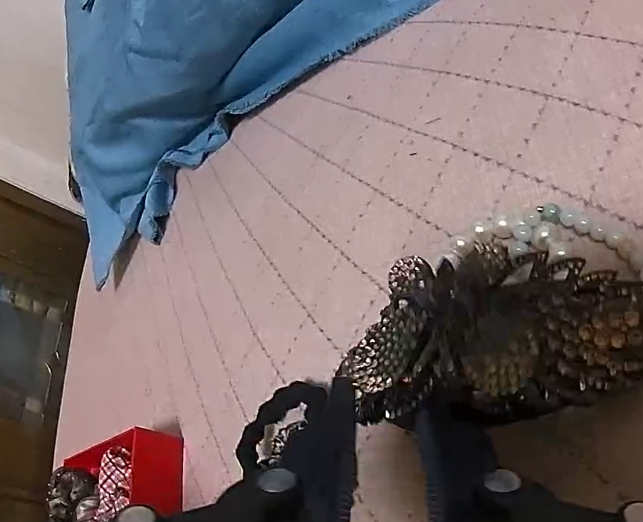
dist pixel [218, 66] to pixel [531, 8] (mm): 298
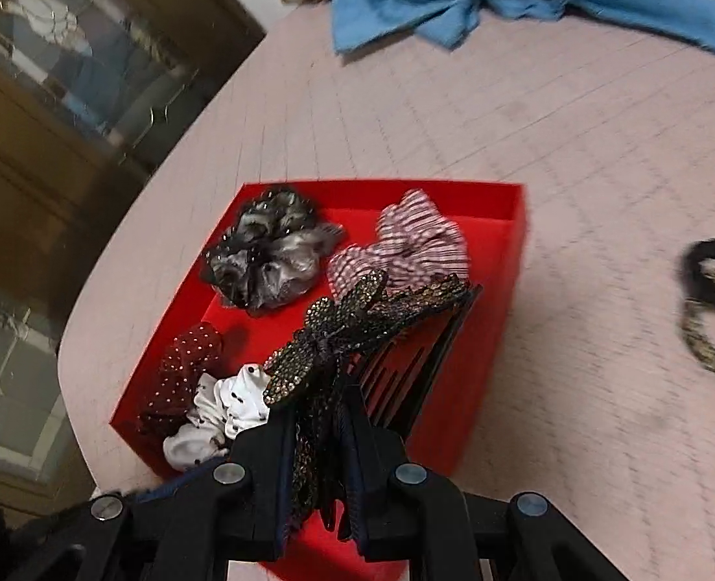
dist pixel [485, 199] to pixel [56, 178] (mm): 927
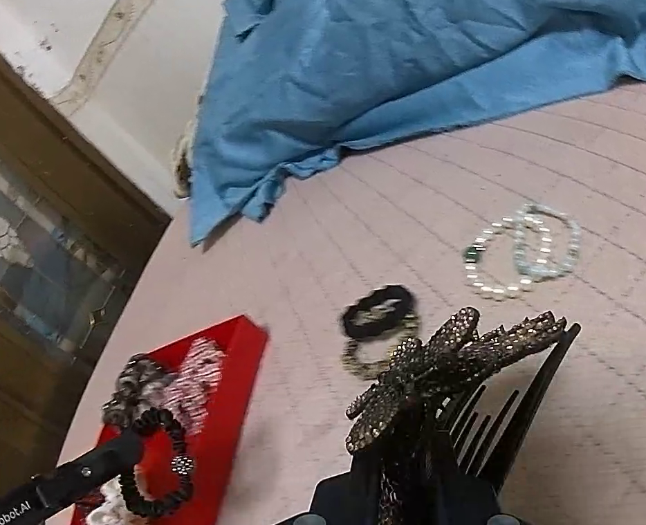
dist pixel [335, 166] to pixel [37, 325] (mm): 954
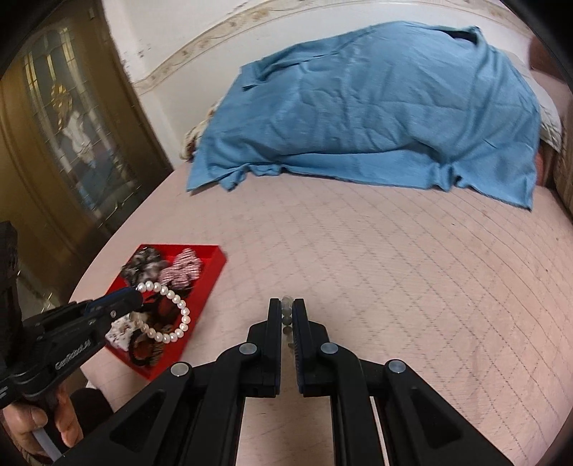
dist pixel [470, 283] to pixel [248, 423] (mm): 318
